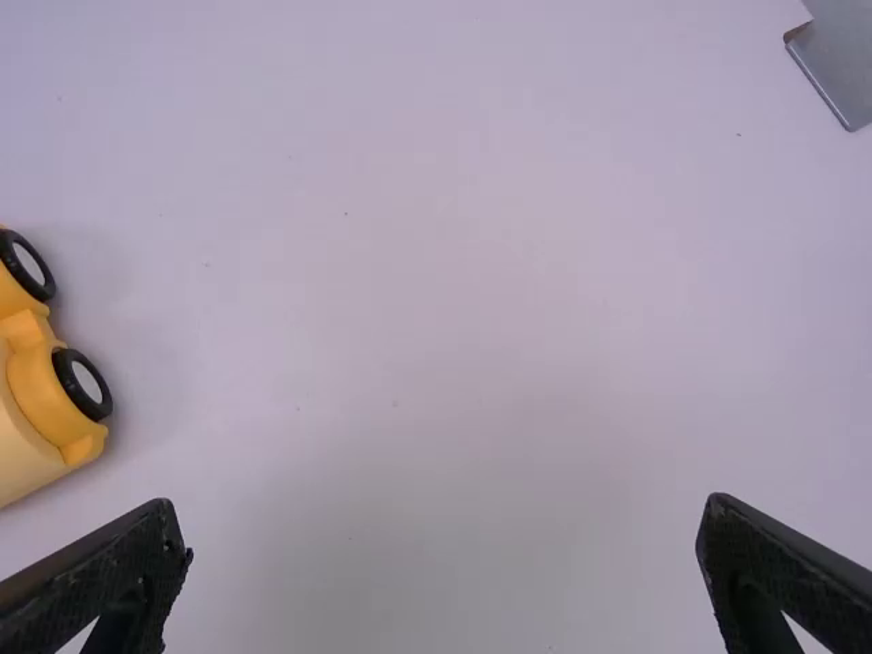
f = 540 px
[request] Do you know how far the fingertips are from the yellow vehicle? Tell me briefly.
[reply] Looks like 13 cm.
